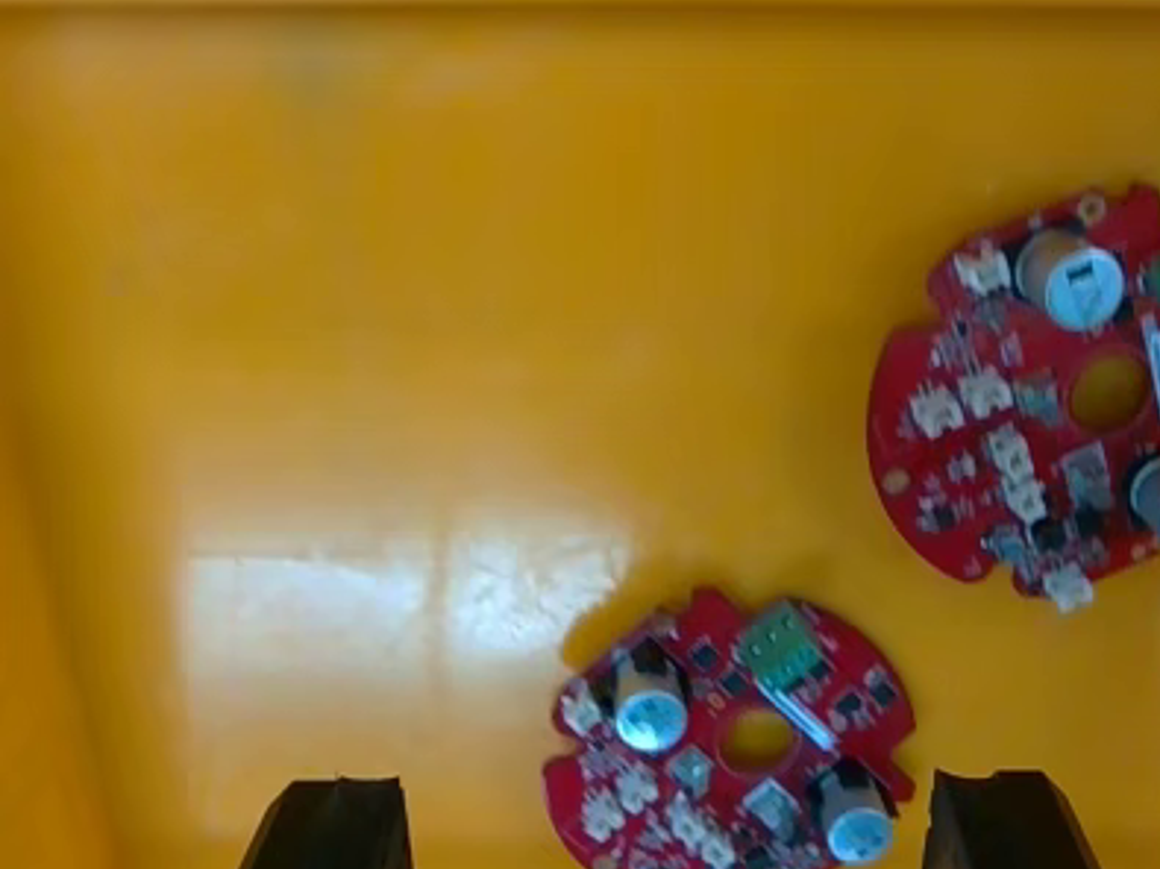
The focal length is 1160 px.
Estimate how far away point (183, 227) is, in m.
0.240
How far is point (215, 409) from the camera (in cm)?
25.7
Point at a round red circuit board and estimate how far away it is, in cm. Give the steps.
Pixel: (676, 829)
Edge pixels: (568, 737), (901, 770)
Span in pixels = sqrt((901 - 568)^2 + (770 - 737)^2) = 335 px
Physical span: about 8.5 cm
Distance = focal length * physical span / span in pixels = 1160 * 8.5 / 335 = 29.4 cm
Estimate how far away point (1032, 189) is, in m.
0.238
